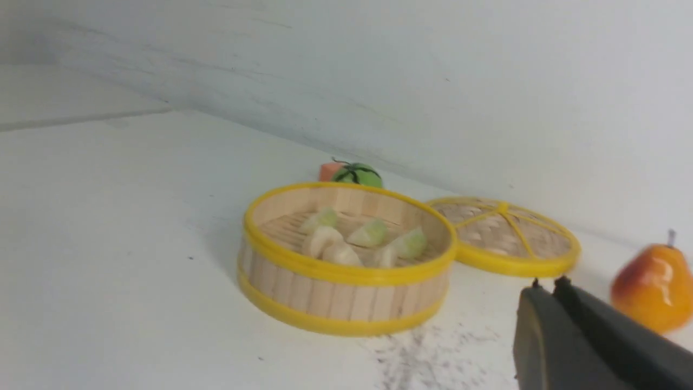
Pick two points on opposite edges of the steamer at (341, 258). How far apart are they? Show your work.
Actual span ≈ 18.5 cm
Edges: (241, 245), (449, 273)
Apparent span = √((449 − 241)² + (273 − 245)²) = 210 px
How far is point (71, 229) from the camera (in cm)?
53.7
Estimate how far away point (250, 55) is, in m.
0.941
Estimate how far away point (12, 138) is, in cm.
81.8
